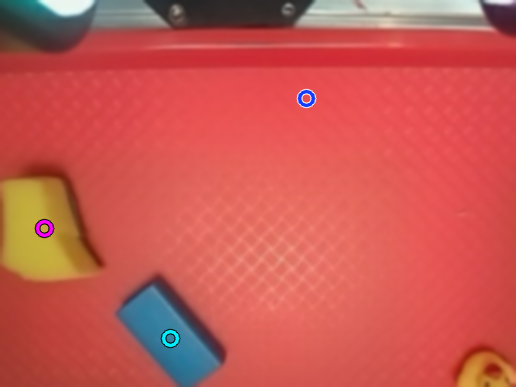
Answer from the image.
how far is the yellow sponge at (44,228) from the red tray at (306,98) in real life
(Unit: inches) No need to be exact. 6
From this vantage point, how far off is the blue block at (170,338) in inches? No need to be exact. 11
